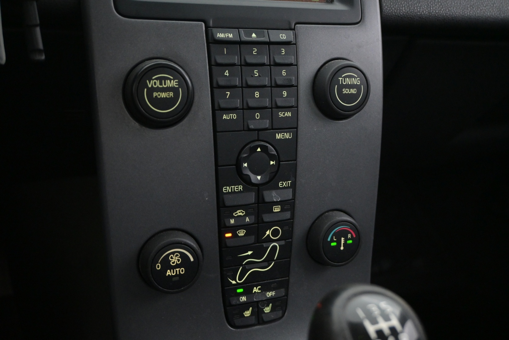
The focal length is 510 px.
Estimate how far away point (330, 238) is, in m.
0.380
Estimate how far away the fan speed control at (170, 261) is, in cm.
34.3
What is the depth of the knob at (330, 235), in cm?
38.8
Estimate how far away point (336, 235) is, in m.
0.380
